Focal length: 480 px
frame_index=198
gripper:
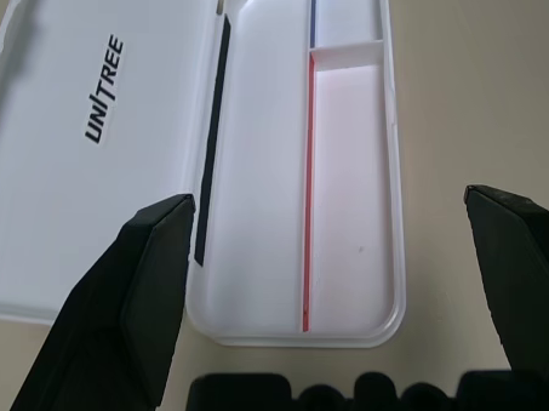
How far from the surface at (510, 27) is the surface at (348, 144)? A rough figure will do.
4 in
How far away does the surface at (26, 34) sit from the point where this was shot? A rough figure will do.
7 in
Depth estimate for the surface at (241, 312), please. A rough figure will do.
9 in
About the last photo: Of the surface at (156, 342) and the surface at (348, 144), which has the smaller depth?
the surface at (156, 342)
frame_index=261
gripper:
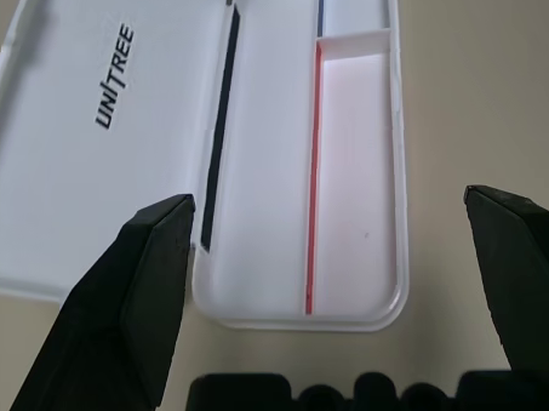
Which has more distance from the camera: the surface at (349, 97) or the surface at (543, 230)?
the surface at (349, 97)
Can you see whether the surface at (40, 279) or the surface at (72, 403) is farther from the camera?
the surface at (40, 279)
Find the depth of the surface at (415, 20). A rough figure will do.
10 in
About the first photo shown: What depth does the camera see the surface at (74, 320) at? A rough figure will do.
3 in
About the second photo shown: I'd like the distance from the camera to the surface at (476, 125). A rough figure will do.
8 in
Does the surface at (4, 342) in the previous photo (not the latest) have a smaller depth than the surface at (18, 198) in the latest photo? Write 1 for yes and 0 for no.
0
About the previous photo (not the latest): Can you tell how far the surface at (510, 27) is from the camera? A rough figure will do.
10 in
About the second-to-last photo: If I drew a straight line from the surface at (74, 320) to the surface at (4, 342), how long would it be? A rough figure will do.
7 in
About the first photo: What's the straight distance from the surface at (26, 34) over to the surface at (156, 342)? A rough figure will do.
6 in
